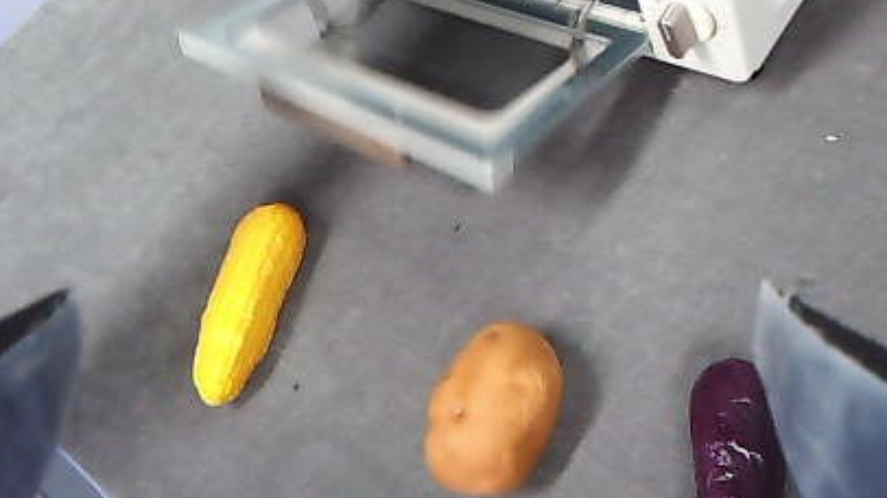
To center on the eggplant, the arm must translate right.
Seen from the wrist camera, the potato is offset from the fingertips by 1.3 inches right.
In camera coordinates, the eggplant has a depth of 17.9 inches.
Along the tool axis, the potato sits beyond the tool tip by 11.6 inches.
